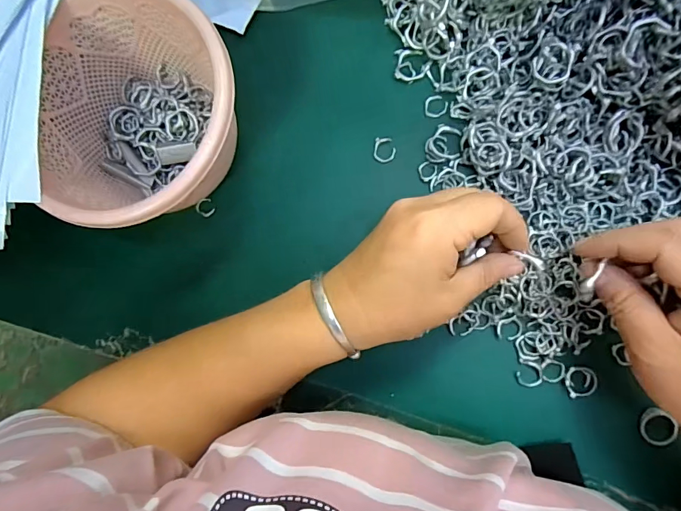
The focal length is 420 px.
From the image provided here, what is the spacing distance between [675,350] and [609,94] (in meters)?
0.17

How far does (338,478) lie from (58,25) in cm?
31.1

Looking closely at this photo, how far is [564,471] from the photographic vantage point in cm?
27.1

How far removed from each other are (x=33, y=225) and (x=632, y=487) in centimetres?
46.7

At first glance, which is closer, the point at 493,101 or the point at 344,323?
the point at 344,323

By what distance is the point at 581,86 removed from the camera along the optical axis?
28.1 centimetres

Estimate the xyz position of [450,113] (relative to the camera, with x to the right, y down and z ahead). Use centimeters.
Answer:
(8.0, -10.3, 30.9)

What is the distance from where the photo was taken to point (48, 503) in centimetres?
13.0

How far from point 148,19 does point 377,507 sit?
0.31 meters

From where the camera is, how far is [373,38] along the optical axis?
0.32 metres

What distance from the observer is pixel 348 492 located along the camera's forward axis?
0.549ft

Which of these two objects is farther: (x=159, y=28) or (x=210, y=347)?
(x=159, y=28)

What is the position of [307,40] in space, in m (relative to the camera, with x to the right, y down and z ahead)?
(-0.026, -0.165, 0.326)

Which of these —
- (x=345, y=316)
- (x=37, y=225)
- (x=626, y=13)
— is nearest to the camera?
(x=345, y=316)

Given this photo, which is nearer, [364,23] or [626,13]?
[626,13]

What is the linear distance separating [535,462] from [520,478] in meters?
0.06

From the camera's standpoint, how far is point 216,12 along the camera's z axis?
0.33 m

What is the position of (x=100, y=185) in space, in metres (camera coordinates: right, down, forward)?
(-0.175, -0.051, 0.303)

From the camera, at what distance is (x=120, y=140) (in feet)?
1.04

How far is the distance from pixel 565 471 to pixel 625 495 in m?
0.05

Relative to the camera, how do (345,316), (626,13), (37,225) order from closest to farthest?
(345,316), (626,13), (37,225)

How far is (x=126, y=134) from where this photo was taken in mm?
318

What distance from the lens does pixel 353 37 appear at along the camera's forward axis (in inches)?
12.65
